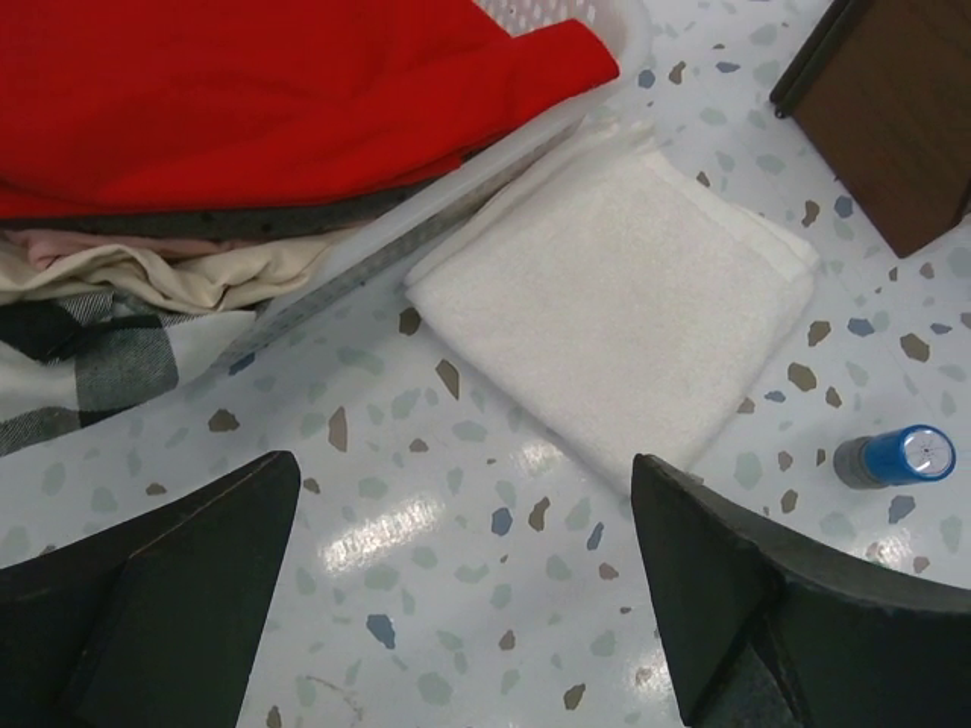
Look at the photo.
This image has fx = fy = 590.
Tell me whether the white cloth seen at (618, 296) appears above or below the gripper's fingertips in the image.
The white cloth seen at (618, 296) appears above the gripper's fingertips in the image.
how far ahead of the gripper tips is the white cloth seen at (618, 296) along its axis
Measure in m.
Still 0.174 metres.
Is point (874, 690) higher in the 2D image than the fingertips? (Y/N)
N.
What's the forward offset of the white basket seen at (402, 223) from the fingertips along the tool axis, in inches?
6.0 inches from the fingertips.
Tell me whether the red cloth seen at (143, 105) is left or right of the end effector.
I'm going with left.
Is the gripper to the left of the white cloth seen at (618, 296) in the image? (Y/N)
Y.
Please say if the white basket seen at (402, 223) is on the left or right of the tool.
The white basket seen at (402, 223)? left.
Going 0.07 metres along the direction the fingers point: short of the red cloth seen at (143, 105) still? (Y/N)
Y.
